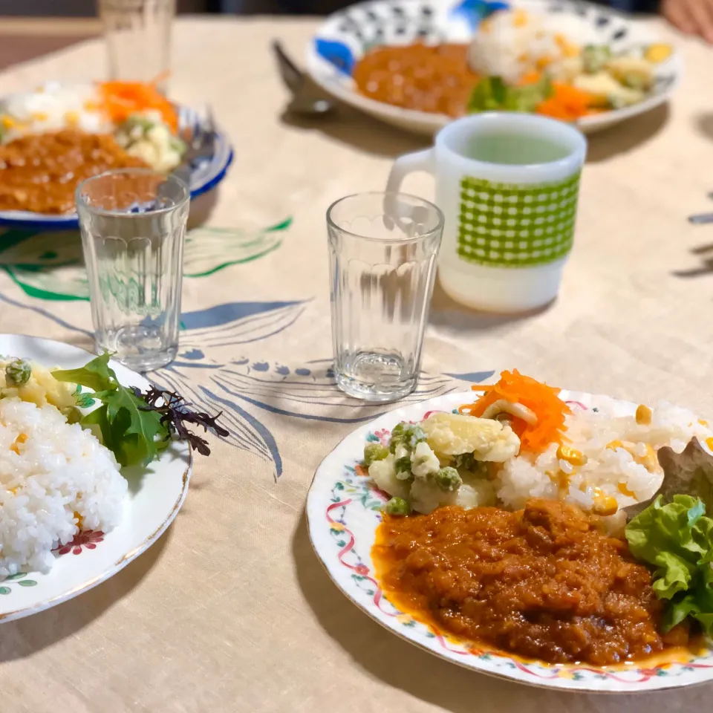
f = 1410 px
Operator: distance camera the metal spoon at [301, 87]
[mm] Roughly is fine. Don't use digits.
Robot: nine hundred twenty-six millimetres
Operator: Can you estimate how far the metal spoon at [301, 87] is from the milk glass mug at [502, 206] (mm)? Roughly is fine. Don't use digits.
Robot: two hundred ninety-one millimetres
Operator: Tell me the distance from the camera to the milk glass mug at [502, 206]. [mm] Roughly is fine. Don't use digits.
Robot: six hundred seventy-six millimetres
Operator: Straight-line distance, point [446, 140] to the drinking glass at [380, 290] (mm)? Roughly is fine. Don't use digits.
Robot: one hundred four millimetres
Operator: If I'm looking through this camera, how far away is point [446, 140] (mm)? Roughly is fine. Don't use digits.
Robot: six hundred ninety-seven millimetres
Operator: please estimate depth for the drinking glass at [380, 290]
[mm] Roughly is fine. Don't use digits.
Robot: six hundred thirty-six millimetres
